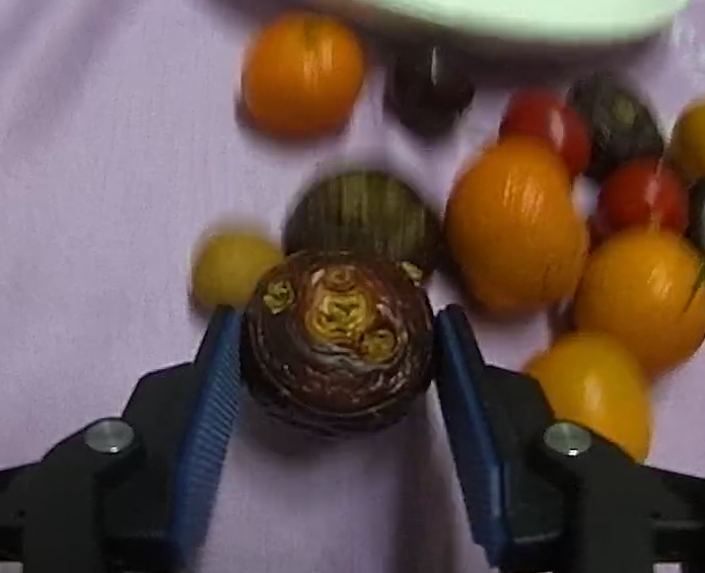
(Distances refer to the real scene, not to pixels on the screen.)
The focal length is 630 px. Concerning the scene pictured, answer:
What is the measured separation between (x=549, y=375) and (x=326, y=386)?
54mm

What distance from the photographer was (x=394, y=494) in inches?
5.59

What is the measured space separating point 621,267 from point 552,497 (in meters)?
0.092

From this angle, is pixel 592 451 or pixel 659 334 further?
pixel 659 334

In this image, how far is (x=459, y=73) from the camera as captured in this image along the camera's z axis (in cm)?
18.4

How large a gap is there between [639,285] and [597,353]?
2.3 centimetres

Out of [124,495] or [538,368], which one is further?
[538,368]

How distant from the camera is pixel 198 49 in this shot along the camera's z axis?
19.9 cm

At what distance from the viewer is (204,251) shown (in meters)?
0.148

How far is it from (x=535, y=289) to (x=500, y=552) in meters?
0.091

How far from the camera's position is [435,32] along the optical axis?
18.8cm

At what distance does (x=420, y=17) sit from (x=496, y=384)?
5.17 inches

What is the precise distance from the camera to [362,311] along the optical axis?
116 mm

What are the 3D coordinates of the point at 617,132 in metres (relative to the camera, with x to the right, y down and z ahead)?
(0.088, -0.048, 0.189)

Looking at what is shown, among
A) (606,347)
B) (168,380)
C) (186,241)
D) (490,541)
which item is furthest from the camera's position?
(186,241)

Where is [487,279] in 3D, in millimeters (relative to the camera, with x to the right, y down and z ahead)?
(33, -1, 152)

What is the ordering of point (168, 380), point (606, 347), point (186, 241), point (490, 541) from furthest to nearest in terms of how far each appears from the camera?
point (186, 241) > point (606, 347) > point (168, 380) > point (490, 541)

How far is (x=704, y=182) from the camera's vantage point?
0.183 meters

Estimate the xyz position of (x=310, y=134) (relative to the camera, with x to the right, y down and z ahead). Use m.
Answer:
(-0.013, -0.047, 0.190)

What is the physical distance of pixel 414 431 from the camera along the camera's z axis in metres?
0.151

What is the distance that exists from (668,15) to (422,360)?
7.17 inches

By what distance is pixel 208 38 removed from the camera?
0.203m

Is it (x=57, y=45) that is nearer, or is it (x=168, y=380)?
(x=168, y=380)
